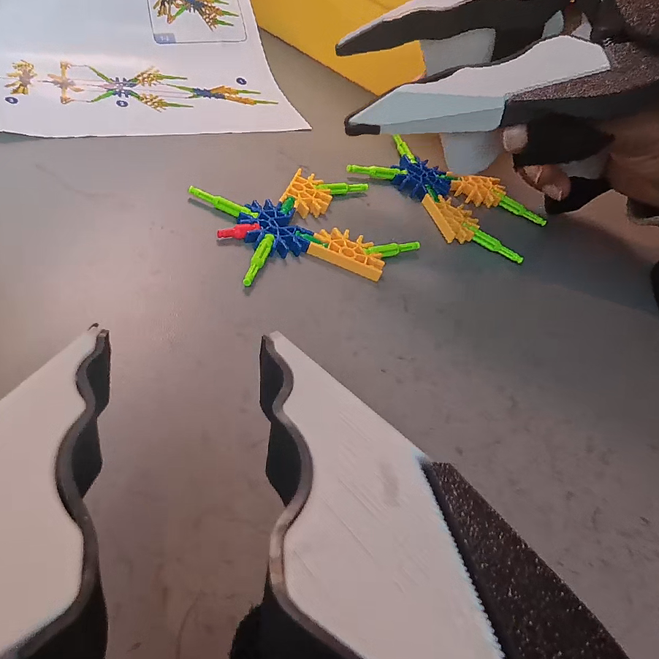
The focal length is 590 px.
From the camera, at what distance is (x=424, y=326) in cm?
29.5

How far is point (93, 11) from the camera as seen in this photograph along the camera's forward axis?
14.11 inches

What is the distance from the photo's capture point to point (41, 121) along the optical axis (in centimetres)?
29.8

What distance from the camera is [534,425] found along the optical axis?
10.85 inches

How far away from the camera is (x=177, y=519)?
0.179 metres

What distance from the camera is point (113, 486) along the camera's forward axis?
0.178m
